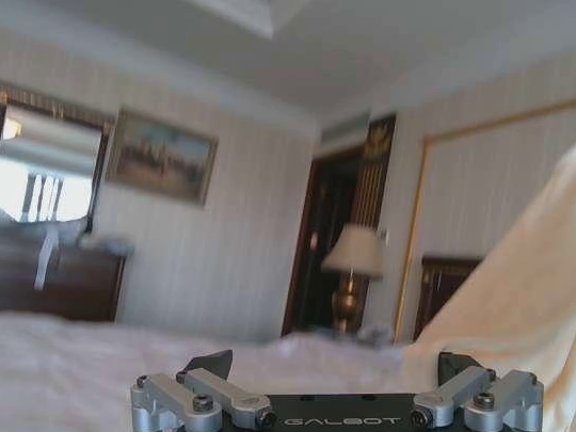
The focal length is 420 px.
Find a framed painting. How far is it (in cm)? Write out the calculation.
Pixel: (159, 157)
Edge pixels: (113, 143), (210, 171)
Apparent size = sqrt((210 - 113)**2 + (171 - 143)**2) = 101 px
Actual size ~ 79.7 cm
Distance from the camera = focal length * actual size / apparent size = 420 * 79.7 / 101 = 331.4 cm
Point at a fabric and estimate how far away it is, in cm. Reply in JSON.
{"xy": [47, 426], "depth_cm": 66.2}
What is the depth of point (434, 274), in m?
2.478
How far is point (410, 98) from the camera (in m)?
3.054
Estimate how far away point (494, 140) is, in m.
2.364
